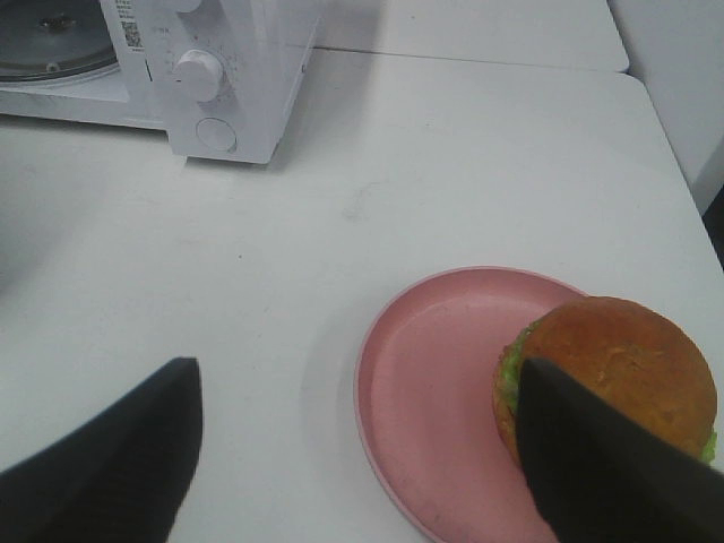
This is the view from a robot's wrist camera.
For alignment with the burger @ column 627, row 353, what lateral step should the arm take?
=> 14.1 centimeters right to line up with the burger @ column 627, row 353.
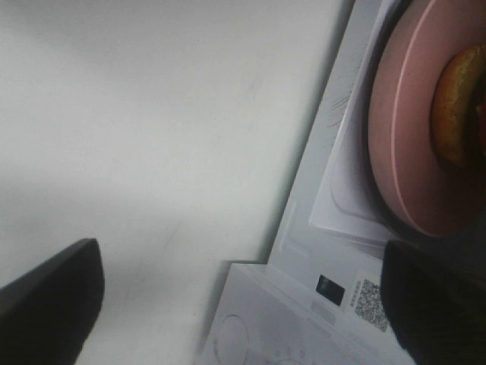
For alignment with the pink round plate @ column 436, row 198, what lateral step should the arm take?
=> 17.5 centimeters right to line up with the pink round plate @ column 436, row 198.
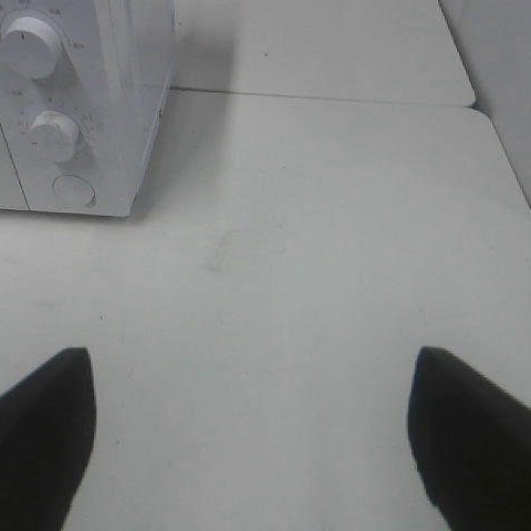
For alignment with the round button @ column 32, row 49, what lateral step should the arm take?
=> 14.1 centimeters left to line up with the round button @ column 32, row 49.
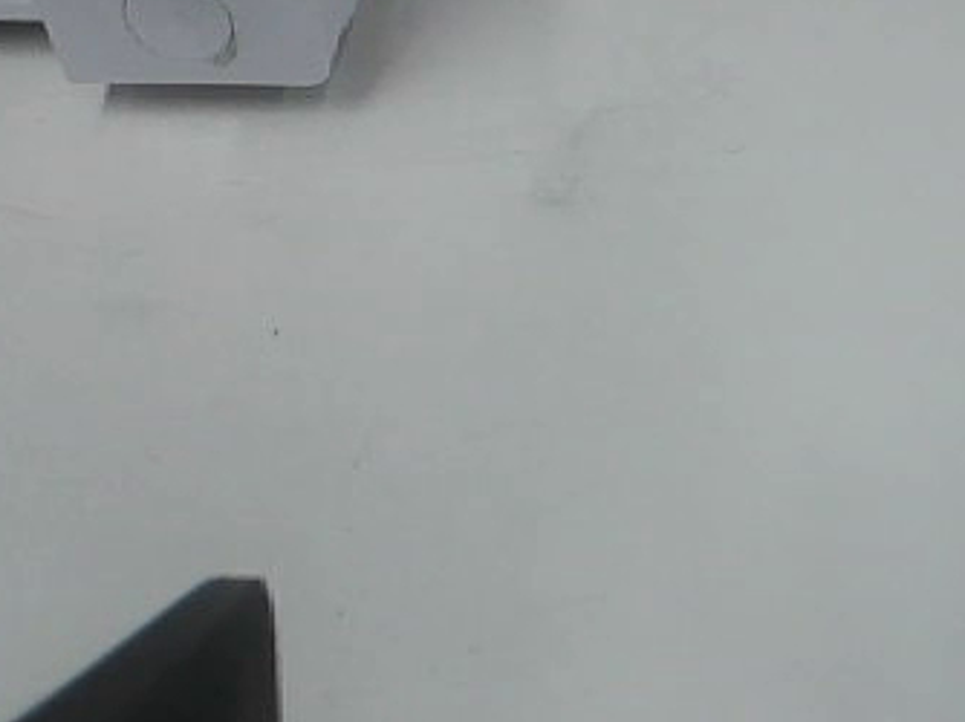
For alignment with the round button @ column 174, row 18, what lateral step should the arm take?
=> 17.0 centimeters left to line up with the round button @ column 174, row 18.
